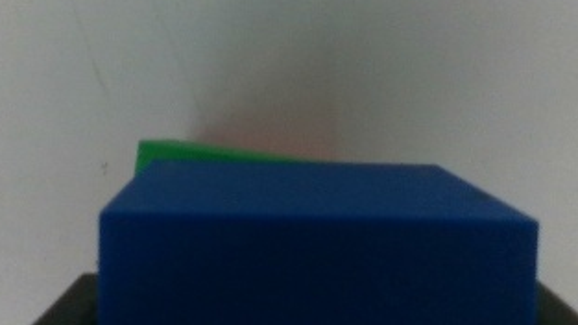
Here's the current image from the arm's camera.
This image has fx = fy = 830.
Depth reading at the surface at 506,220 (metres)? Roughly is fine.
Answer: 0.12 m
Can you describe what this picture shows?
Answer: A blurry close-up shows a large blue block in front of a partly hidden green one, with a pale grey surface behind them and dark shapes at the lower corners.
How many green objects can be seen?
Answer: One
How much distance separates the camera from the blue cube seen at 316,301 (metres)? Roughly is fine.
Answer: 0.11 m
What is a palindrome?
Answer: A palindrome is a word or phrase that reads the same forwards and backwards, such as "level".
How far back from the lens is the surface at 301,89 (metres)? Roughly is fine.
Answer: 0.26 m
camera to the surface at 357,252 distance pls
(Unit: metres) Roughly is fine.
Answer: 0.11 m
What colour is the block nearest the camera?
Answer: Dark blue
